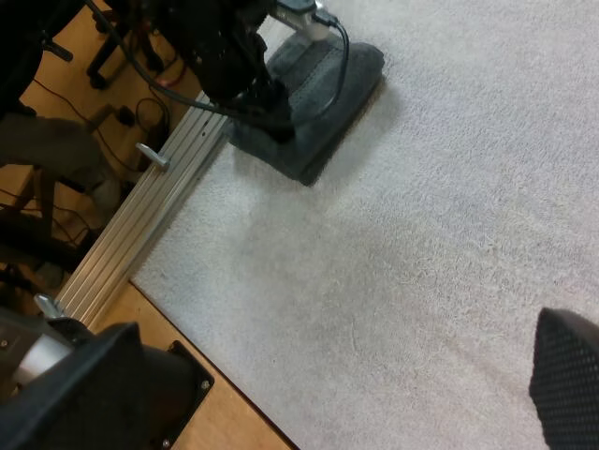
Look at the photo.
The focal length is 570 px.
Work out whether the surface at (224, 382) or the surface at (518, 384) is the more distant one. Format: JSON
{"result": "surface at (224, 382)"}
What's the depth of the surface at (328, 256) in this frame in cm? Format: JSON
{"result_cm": 55.9}
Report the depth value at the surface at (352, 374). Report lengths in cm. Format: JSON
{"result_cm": 49.6}
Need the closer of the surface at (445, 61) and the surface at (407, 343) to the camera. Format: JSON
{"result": "surface at (407, 343)"}
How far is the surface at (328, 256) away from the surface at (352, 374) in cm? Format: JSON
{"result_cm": 12.0}
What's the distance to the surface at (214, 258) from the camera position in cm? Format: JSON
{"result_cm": 64.1}
